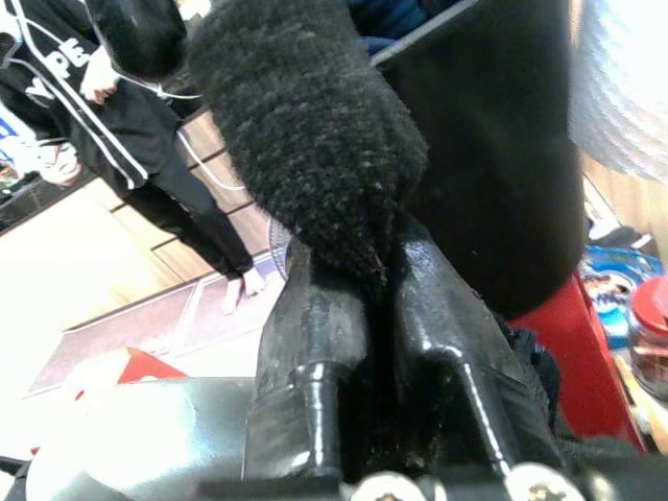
Point (351, 254) appears at a camera distance of 6.1 cm.
Of the two, point (232, 108) and point (470, 43), the farther is point (470, 43).
From where the picture was taken, the fuzzy black garment near (304, 135) is about 5.8 cm away.
